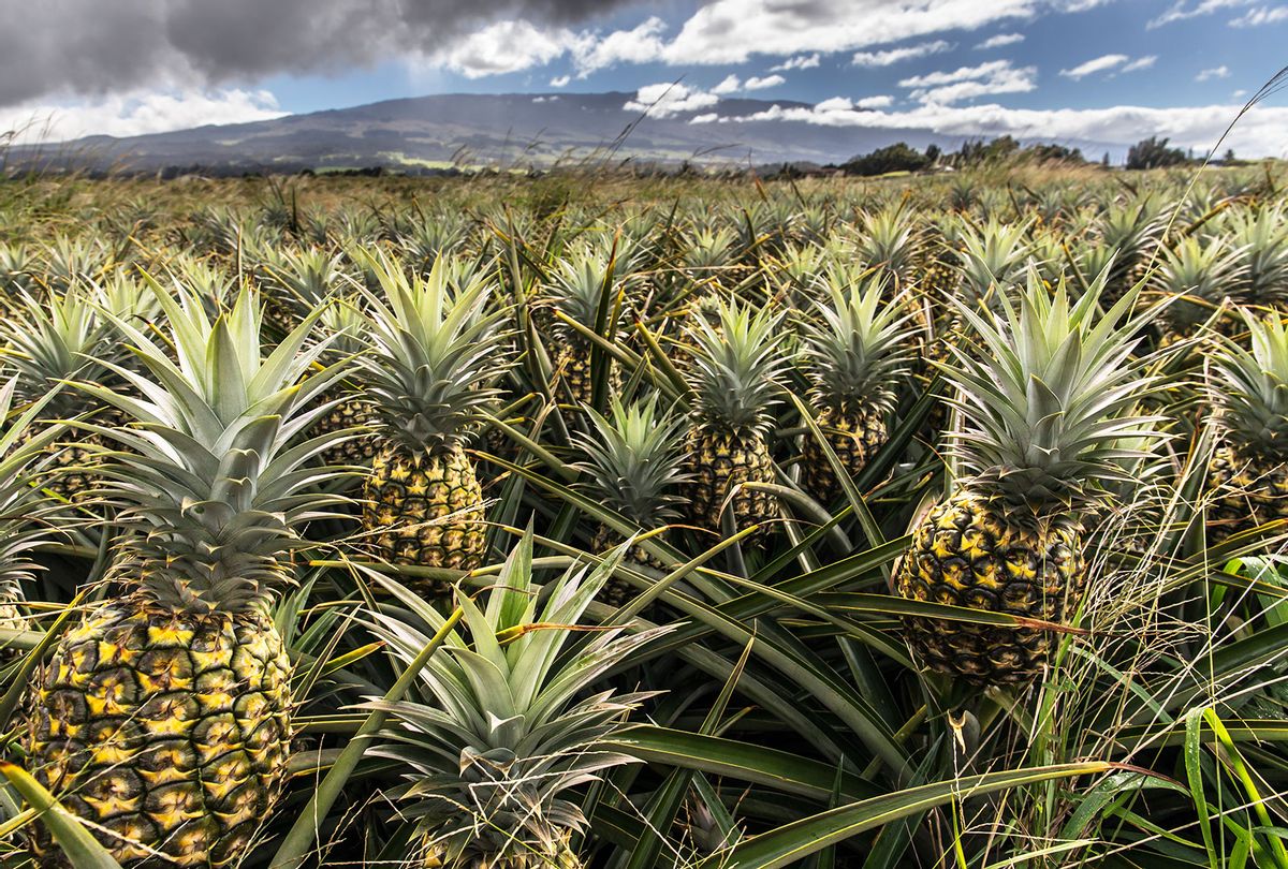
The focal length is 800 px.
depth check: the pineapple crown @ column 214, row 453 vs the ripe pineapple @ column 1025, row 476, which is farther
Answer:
The ripe pineapple.
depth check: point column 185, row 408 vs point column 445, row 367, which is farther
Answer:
Point column 445, row 367.
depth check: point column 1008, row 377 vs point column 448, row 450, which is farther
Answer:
Point column 448, row 450.
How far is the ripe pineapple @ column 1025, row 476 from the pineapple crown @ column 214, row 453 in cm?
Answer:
54.0 centimeters.
